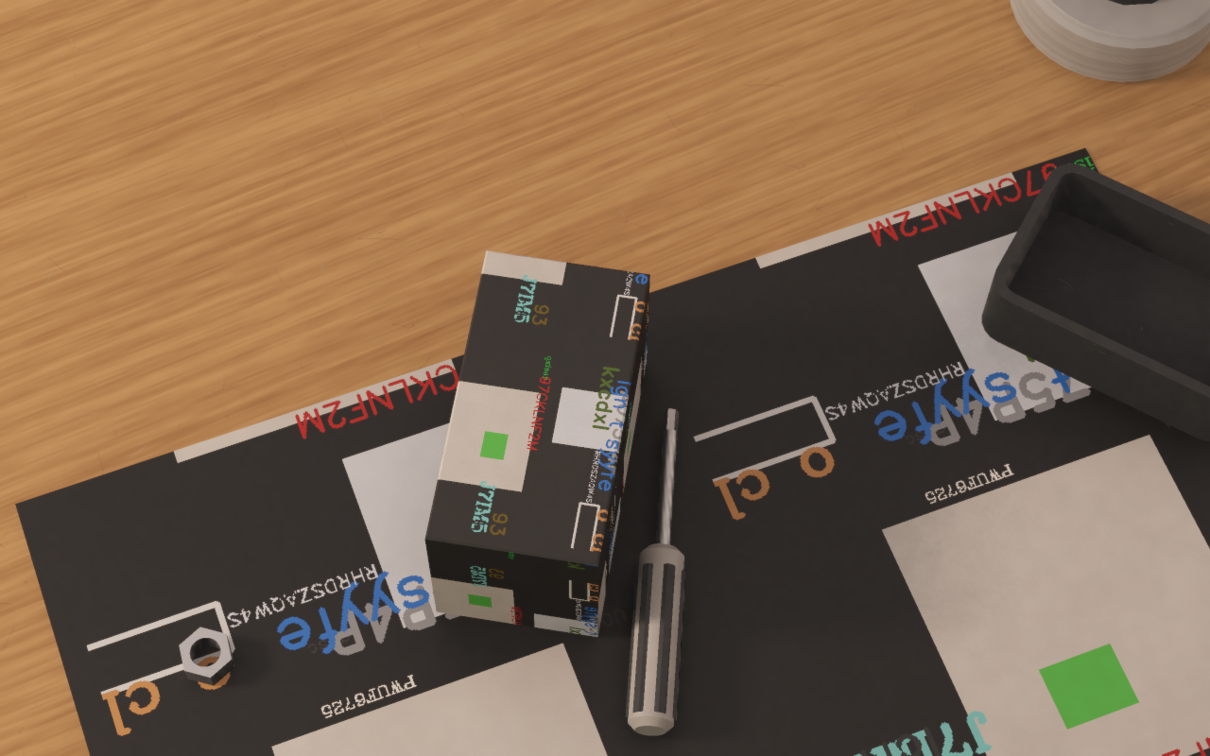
What's the depth of the box near column 539, row 443 in this frame? In centimeters, please. Roughly is fine.
Answer: Its depth is about 95 centimeters.
Find the distance between pixel column 525, row 338 and the camera. In centimeters, please. Roughly is fine.
Answer: Maybe 97 centimeters.
In three-dimensional space, how far apart are pixel column 761, row 266 and the screwdriver near column 658, row 611? In centimeters, please. Roughly is fine.
Answer: They're about 18 centimeters apart.
How far is the box near column 539, row 443 away from the nut near column 199, row 643? In centimeters, please. Roughly is fine.
Answer: Estimated: 16 centimeters.
Could you estimate how far the nut near column 199, row 643 is from the camera? In centimeters, please. Roughly is fine.
Answer: Depth: 99 centimeters.
distance from pixel column 1022, row 311 to pixel column 505, row 194? In centimeters, please. Roughly is fine.
Answer: They're about 23 centimeters apart.
